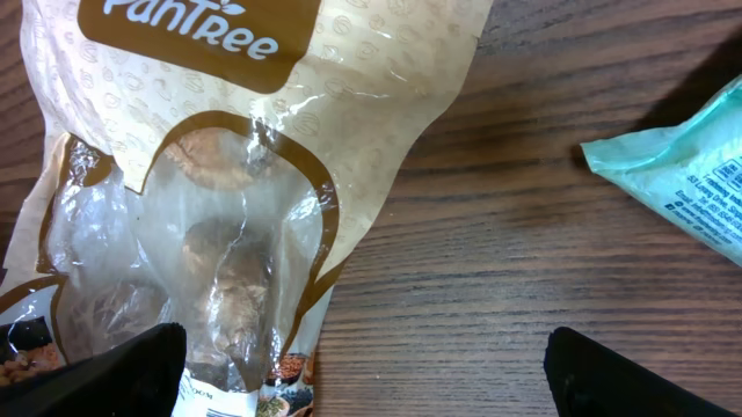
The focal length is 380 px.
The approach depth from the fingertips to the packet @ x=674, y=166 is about 1.3 centimetres.
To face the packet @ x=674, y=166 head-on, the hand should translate 7.3 centimetres right and 4.3 centimetres up.
